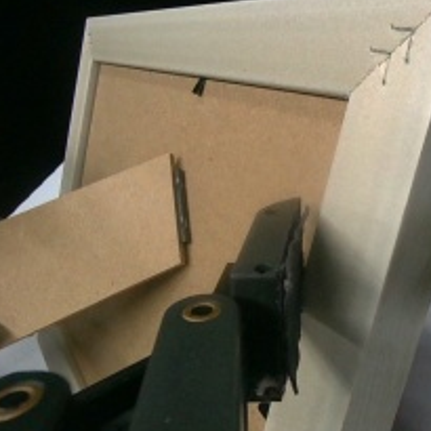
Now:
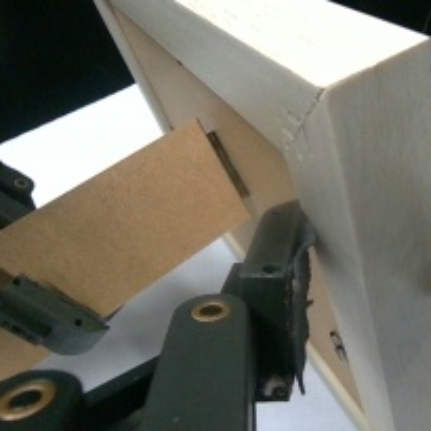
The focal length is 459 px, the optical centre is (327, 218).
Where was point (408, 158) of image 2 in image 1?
moved
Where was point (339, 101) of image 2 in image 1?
moved
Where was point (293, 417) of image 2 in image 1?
hidden
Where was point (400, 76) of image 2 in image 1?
moved
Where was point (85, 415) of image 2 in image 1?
on the gripper
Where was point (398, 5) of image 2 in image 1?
out of view
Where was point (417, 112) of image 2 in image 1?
moved
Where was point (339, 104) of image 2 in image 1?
moved
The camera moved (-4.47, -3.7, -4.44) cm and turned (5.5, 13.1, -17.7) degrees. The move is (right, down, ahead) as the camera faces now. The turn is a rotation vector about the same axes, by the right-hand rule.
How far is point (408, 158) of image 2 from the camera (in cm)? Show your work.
In image 1: it moved, so can't triangulate
Depth by eye ≈ 7.9 cm
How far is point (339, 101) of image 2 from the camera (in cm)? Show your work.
In image 1: it moved, so can't triangulate
Depth by eye ≈ 6.7 cm
